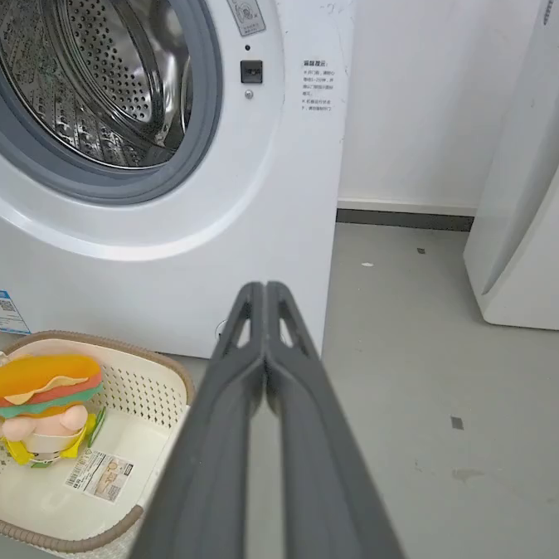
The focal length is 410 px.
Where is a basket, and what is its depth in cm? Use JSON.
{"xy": [65, 507], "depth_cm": 53.4}
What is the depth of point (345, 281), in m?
0.89
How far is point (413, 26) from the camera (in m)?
0.76
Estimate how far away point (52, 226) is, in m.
0.59
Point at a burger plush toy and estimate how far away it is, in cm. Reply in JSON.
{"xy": [39, 387], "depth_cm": 51.5}
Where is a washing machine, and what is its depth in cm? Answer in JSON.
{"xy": [98, 114], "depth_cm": 81.6}
